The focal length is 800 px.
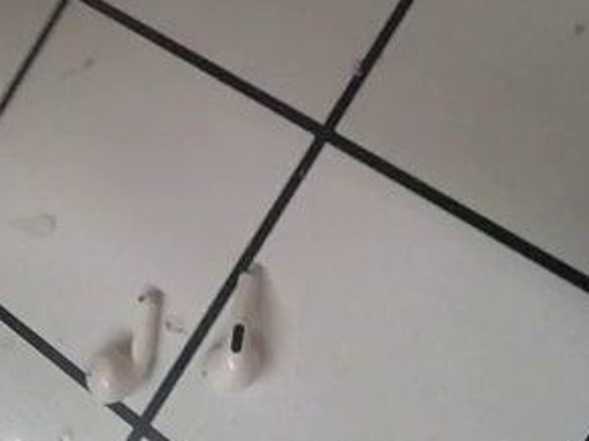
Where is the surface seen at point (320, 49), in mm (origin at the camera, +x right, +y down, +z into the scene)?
(7, -50, 233)

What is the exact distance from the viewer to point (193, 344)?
23.1 cm

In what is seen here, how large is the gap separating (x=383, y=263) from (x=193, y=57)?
0.279 ft

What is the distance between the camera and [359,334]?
0.221 m

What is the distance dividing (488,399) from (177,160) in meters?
0.110

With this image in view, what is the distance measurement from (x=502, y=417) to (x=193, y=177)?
0.108 m

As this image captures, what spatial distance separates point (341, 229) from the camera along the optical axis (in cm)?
22.5

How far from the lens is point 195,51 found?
0.242m

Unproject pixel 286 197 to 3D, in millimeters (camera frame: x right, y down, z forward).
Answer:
(-3, -7, 230)

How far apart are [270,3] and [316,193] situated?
6.0 cm

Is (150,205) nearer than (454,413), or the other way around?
(454,413)

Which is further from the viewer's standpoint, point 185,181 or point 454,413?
point 185,181

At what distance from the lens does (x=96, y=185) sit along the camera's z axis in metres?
0.244

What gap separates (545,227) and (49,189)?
0.481 feet

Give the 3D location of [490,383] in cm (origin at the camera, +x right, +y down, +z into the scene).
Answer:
(5.0, 4.2, 21.1)

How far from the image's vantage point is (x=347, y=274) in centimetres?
22.3

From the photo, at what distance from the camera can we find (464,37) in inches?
8.81

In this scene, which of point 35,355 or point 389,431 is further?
point 35,355

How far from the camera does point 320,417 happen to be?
0.721ft

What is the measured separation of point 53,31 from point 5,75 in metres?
0.022

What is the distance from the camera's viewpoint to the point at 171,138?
241 mm
